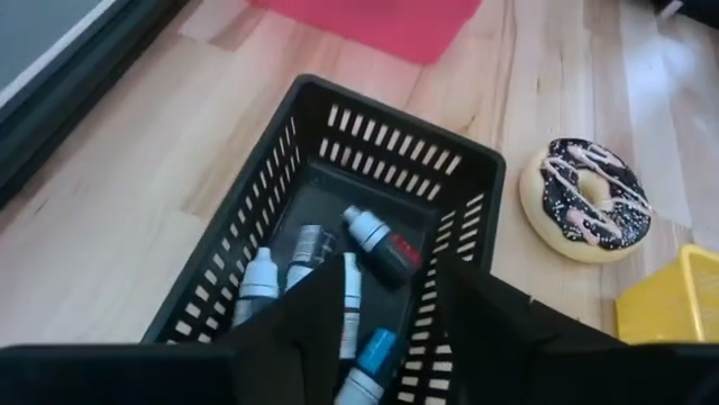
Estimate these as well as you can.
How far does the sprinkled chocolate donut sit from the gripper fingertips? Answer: 16.5 centimeters
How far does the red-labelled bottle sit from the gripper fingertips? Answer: 7.7 centimeters
